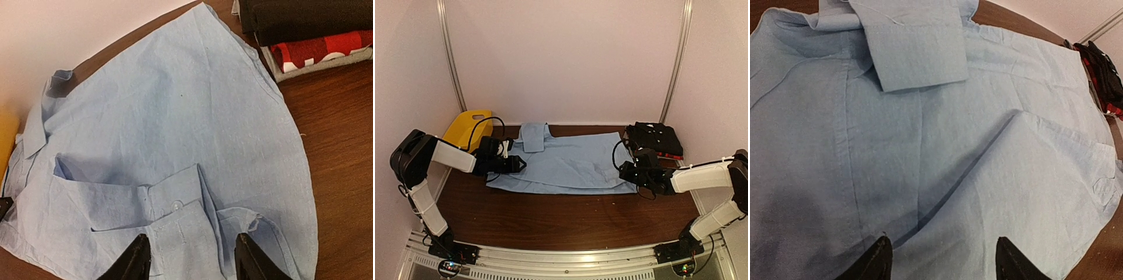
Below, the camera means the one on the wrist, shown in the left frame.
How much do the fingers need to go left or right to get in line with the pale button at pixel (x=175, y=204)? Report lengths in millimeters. left: 14
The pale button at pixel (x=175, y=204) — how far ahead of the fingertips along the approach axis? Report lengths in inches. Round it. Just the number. 3
